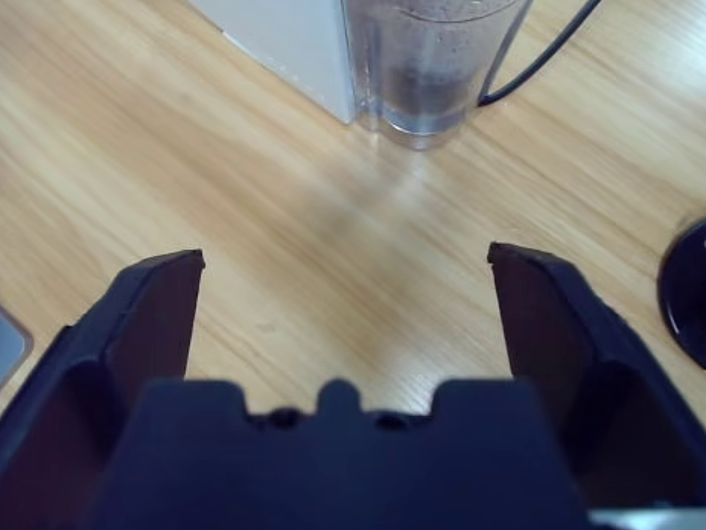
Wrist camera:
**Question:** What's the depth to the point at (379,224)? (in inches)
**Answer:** 12.8 inches.

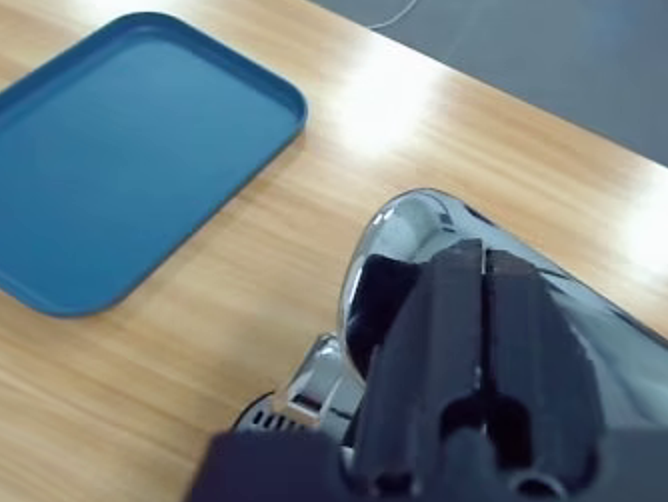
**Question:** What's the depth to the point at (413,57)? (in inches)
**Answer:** 20.8 inches.

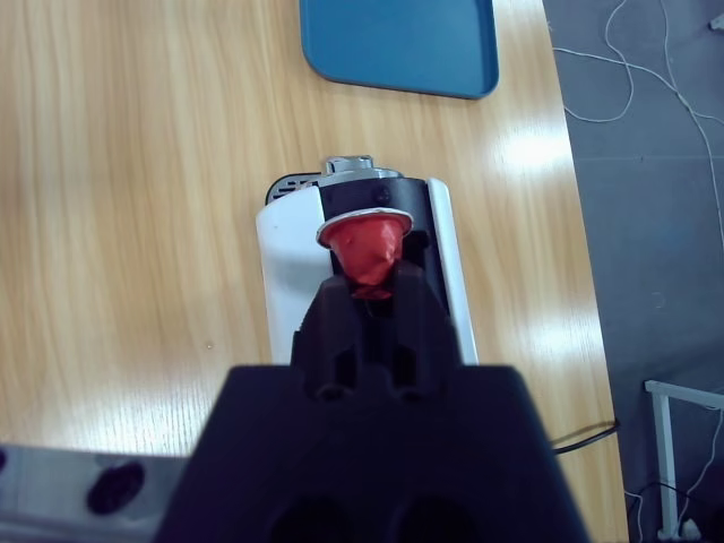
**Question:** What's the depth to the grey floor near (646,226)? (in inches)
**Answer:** 60.4 inches.

